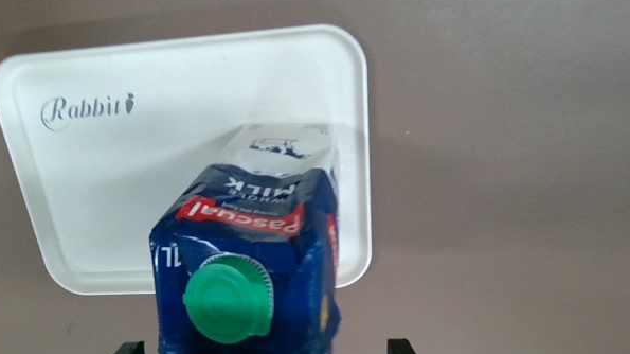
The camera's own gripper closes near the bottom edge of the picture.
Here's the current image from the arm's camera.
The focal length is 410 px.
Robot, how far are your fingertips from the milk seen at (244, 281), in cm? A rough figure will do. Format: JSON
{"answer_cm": 3}

